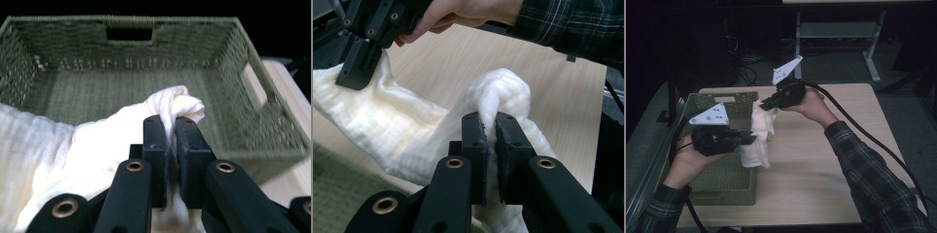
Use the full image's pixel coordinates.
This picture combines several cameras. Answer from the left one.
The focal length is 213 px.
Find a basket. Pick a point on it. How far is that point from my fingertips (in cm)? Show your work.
Where the fingertips would meet: pixel (162, 129), depth: about 11.2 cm
Basket: pixel (275, 131), depth: about 26.6 cm
Forward = object depth - fingertip depth = 26.6 - 11.2 = 15.4 cm
Right of the fingertips: about 15.5 cm
Down from the fingertips: about 1.3 cm
Straight-line distance = sqrt(forward^2 + right^2 + down^2) = sqrt(15.4^2 + 15.5^2 + 1.3^2) = 21.9 cm
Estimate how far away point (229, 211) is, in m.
0.054
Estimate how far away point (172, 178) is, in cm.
8.7
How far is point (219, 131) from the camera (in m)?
0.360
